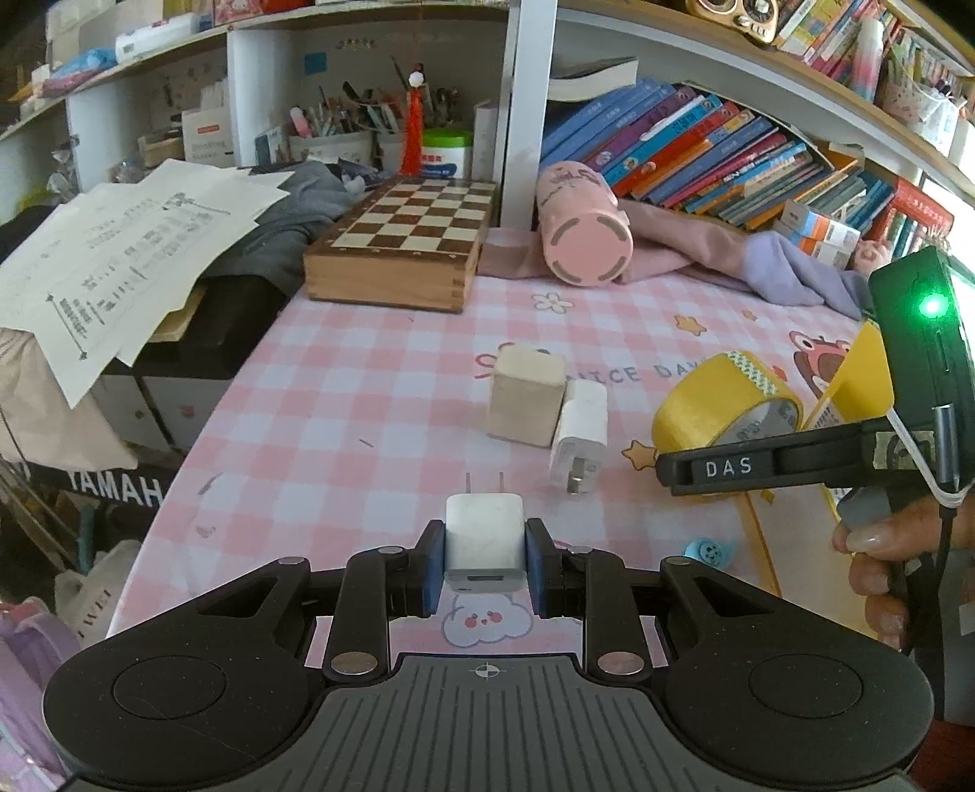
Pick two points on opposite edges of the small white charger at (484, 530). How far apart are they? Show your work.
True span ≈ 3.1 cm
Opposite edges: (484, 493), (485, 593)
Apparent span = √((485 - 484)² + (593 - 493)²) = 100 px
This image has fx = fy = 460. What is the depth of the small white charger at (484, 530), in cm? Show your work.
Depth = focal length · true span / apparent span = 460 · 3.1 / 100 = 14.3 cm
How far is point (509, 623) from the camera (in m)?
0.205
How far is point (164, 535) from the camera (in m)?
0.211
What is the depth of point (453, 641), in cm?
19.6
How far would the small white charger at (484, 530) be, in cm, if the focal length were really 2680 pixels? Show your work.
Depth = focal length · true span / apparent span = 2680 · 3.1 / 100 = 83.1 cm
